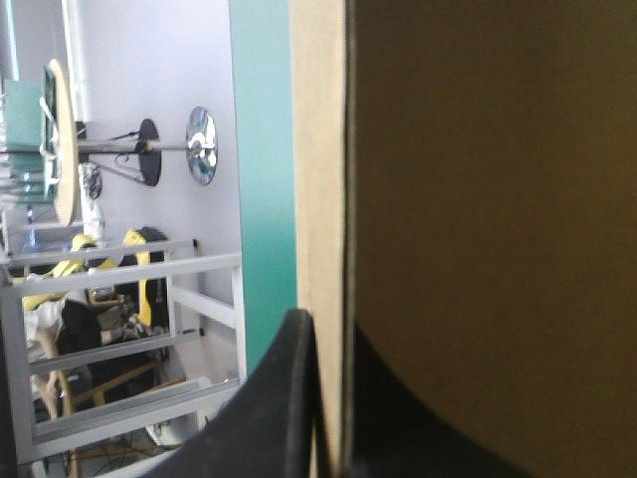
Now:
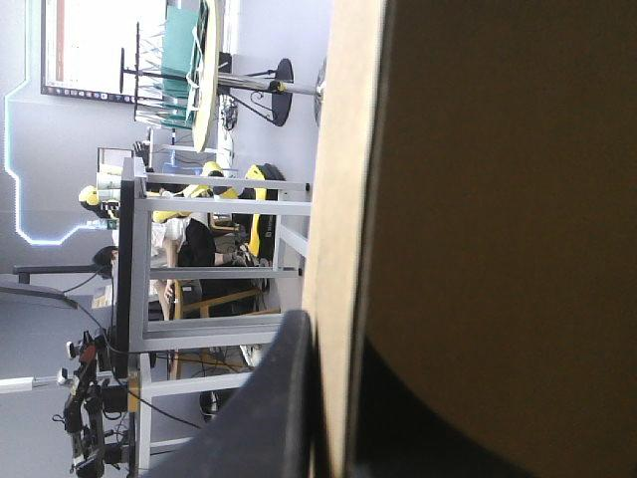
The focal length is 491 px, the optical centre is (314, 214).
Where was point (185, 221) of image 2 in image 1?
[60, 303]
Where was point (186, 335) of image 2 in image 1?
[84, 431]
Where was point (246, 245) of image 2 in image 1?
[136, 316]
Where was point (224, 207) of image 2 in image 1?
[104, 279]
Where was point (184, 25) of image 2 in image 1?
[26, 97]
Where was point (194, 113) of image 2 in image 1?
[54, 185]
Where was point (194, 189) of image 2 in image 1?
[66, 266]
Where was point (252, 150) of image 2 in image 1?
[125, 216]
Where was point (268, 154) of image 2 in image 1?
[144, 217]
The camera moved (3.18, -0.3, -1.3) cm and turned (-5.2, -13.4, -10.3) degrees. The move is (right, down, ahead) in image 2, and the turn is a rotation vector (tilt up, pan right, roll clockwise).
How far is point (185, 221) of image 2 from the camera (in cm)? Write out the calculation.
Match in image 1: (60, 303)
Lens distortion: small
Without the rotation = (60, 303) rotated by (5.2, 13.4, 10.3) degrees = (186, 219)
Disparity in y = 219 − 221 = -2 px, too small to triangulate
Depth ≈ 437.7 cm
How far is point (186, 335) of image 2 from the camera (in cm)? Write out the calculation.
Match in image 1: (84, 431)
Lens distortion: small
Without the rotation = (84, 431) rotated by (5.2, 13.4, 10.3) degrees = (190, 335)
Disparity in x = 190 − 186 = 4 px, too small to triangulate
Depth ≈ 230.2 cm
